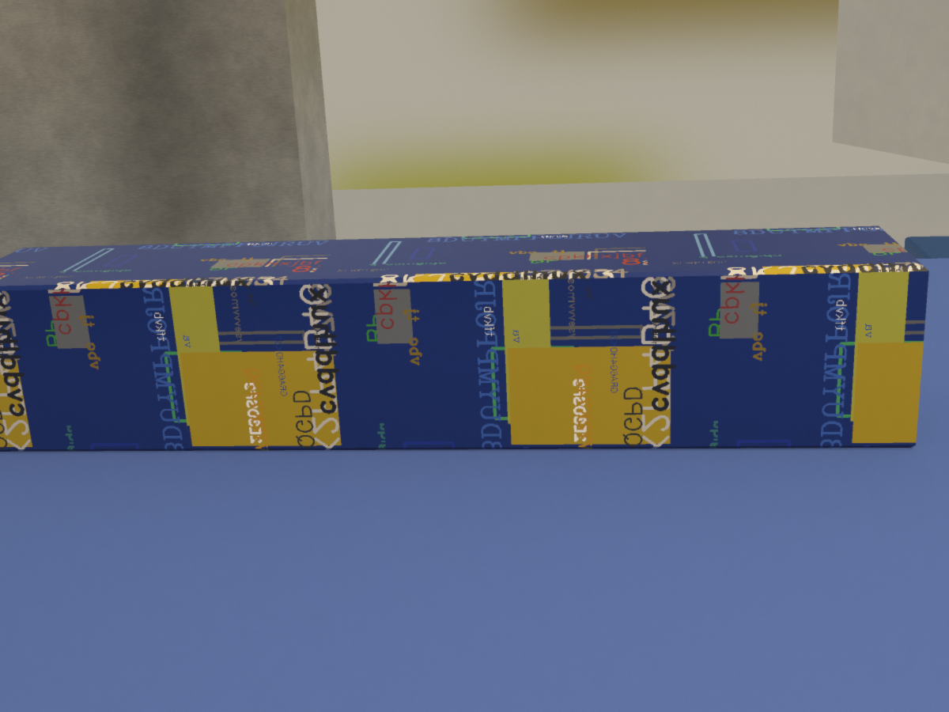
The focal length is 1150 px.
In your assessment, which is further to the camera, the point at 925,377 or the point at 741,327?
the point at 925,377

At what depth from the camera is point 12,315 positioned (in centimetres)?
23.8

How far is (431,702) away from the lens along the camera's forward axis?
15.4 cm

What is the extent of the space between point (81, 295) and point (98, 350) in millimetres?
12

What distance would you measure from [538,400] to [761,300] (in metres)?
0.048

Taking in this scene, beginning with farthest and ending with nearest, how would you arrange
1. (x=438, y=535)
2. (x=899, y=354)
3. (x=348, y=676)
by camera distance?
(x=899, y=354)
(x=438, y=535)
(x=348, y=676)

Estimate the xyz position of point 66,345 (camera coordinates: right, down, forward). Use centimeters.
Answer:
(-8.5, -0.2, 23.9)

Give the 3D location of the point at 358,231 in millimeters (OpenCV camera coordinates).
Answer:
(-371, -399, 3678)

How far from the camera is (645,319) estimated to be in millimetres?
224

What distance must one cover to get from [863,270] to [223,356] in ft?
0.419

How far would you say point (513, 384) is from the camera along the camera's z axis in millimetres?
231

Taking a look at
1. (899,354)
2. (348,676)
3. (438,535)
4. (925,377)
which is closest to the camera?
(348,676)

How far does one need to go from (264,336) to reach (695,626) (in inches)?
4.27

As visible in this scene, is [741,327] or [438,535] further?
[741,327]

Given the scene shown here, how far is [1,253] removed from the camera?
207.9 cm

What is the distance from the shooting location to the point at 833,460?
22.4 cm

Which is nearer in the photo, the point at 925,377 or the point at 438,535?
the point at 438,535

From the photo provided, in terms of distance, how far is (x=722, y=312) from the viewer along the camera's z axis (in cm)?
22.2

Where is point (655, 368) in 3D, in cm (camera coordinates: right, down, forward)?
(3.6, 0.2, 22.7)

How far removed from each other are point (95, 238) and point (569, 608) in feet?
6.596

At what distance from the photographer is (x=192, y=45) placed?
1.919 meters

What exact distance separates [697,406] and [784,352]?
0.065ft

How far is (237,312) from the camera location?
233 millimetres
